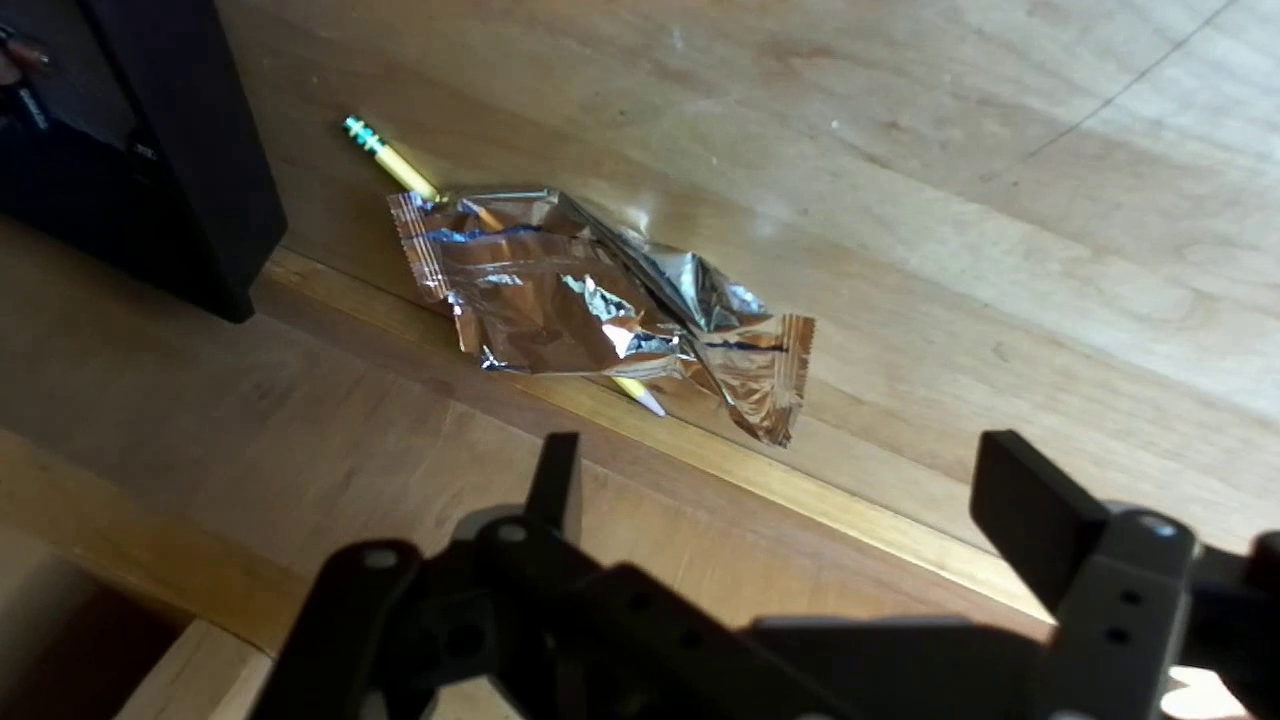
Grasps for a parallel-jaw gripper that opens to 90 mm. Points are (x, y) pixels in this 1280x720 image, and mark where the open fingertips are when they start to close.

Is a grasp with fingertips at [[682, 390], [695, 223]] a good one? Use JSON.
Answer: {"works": true}

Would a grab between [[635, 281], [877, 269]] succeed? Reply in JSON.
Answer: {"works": true}

